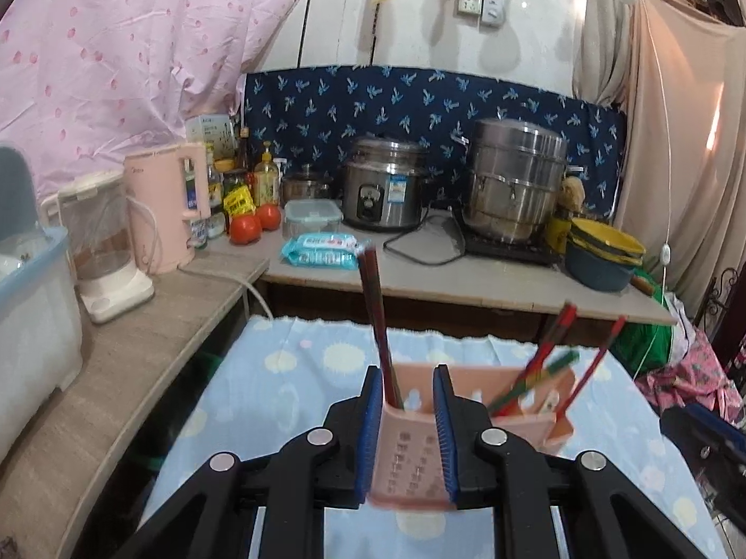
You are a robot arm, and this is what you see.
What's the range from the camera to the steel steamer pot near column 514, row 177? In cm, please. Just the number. 76.0
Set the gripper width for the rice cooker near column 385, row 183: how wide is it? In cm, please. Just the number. 22.4
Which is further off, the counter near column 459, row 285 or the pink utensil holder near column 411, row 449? counter
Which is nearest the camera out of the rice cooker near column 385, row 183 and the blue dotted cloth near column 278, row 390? blue dotted cloth
